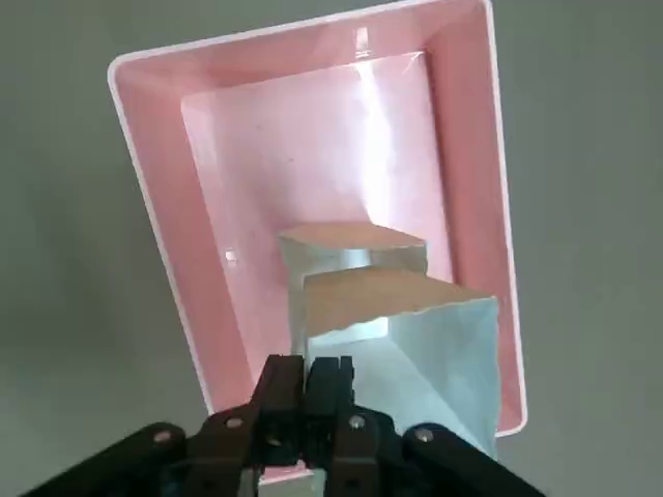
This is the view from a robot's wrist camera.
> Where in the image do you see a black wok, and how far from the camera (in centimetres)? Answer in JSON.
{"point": null, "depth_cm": null}
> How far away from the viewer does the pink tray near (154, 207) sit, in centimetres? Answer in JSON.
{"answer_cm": 26.4}
